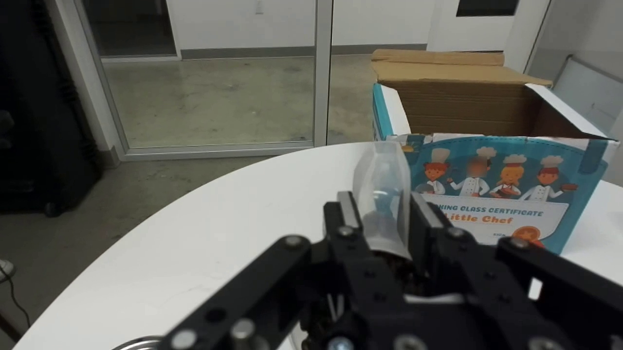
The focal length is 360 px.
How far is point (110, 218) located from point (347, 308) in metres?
1.662

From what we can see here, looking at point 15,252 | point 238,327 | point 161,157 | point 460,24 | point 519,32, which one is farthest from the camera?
point 460,24

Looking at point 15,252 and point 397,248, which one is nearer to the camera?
point 397,248

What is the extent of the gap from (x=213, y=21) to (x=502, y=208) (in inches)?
72.38

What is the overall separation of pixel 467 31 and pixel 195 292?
2.500 m

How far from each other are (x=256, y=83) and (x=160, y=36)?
0.593 metres

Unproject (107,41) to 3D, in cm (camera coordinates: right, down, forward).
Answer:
(-100.6, -66.8, 177.8)

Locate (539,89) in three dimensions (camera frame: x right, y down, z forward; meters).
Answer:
(0.301, -0.113, 0.471)

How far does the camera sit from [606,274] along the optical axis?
16.63 inches

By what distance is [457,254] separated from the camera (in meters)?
0.110

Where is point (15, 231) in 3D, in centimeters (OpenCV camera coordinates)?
(-120.2, 22.9, 145.8)

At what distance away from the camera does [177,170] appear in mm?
1794

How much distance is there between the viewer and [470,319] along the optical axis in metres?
0.089

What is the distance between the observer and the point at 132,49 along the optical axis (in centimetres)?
201.7

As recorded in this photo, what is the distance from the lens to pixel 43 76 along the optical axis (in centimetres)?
136.9

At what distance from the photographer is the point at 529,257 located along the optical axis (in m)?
0.113

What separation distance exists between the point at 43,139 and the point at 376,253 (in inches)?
63.25

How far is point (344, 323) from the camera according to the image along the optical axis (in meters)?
0.090

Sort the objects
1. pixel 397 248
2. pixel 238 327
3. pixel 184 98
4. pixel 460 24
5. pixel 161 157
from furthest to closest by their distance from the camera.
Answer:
pixel 460 24, pixel 184 98, pixel 161 157, pixel 397 248, pixel 238 327

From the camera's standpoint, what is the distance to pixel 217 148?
1.865m

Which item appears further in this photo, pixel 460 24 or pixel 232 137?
pixel 460 24

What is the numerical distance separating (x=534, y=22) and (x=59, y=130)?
6.503 feet

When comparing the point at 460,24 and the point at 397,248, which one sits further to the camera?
the point at 460,24
